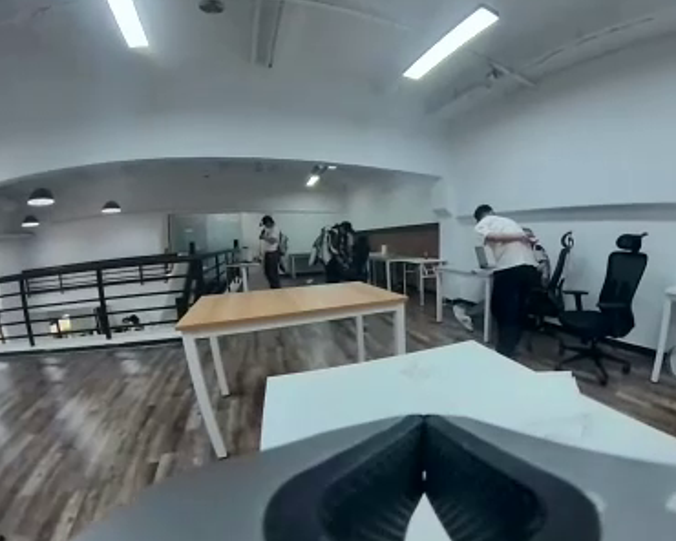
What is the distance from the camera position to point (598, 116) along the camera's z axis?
1.593 meters

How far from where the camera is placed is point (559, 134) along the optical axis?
6.587 ft

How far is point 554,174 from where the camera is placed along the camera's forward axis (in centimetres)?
213.0

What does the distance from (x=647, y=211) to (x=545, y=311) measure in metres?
1.308

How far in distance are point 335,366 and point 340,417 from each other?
6.073 feet

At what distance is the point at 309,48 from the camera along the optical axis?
2.707 metres

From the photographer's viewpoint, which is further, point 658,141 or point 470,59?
point 470,59

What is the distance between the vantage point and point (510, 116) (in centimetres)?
256.2

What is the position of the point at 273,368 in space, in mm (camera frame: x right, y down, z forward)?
(-560, 798, 2283)

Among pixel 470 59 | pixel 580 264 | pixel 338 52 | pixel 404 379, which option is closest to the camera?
pixel 404 379

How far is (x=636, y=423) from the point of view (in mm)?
236

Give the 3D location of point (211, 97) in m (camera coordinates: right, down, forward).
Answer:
(-1.495, -1.887, 2.870)

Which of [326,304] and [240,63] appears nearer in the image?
[326,304]

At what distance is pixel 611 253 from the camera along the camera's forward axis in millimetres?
1565

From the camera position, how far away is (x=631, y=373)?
1228 mm

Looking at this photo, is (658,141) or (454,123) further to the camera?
(454,123)

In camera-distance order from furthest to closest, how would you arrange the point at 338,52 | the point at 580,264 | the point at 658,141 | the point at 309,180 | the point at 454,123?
the point at 309,180
the point at 454,123
the point at 338,52
the point at 580,264
the point at 658,141

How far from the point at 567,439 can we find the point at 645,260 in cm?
198.5

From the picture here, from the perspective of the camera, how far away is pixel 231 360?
2.467 m

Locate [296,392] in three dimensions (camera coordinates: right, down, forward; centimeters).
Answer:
(-9.5, 25.4, 56.9)

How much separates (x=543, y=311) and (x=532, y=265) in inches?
26.43

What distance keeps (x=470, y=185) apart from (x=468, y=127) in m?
0.831

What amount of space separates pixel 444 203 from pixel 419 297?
62.67 inches
